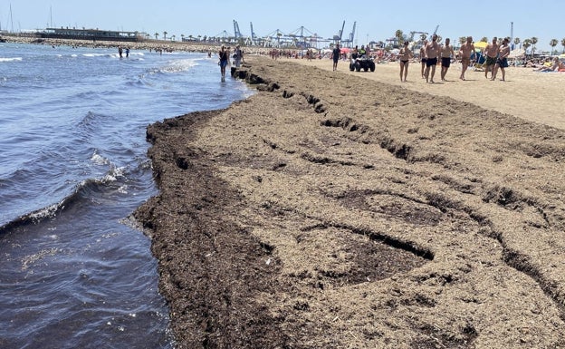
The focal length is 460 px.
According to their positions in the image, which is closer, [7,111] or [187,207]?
[187,207]

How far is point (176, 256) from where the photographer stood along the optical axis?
452cm

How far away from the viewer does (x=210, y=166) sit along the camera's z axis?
732 centimetres

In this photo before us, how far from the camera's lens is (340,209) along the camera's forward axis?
524 cm

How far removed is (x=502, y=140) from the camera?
7.38m

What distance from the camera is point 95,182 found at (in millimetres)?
7355

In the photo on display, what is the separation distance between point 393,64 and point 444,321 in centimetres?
3955

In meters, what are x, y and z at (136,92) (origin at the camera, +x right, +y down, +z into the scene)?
(-6.94, -3.87, 21.59)

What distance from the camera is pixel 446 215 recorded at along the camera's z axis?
5.09 meters

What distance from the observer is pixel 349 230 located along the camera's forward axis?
4.74 m

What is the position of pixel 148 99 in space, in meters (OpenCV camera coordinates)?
(-5.65, -3.16, 19.12)

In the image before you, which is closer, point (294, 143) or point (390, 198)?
point (390, 198)

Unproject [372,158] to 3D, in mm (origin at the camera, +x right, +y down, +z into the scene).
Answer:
(1456, -263, 7355)

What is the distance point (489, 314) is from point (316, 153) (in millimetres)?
4751

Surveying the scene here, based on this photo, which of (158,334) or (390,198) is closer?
(158,334)

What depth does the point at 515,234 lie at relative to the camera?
4.33 meters

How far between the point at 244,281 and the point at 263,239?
2.65ft

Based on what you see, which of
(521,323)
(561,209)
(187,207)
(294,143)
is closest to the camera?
(521,323)

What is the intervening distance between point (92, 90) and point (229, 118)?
13.6 metres

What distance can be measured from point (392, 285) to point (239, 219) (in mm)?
2023

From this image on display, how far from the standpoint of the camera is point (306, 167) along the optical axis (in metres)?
6.98

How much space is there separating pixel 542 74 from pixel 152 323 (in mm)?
24142

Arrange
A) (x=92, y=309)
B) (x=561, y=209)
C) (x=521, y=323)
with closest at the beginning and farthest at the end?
(x=521, y=323) < (x=92, y=309) < (x=561, y=209)
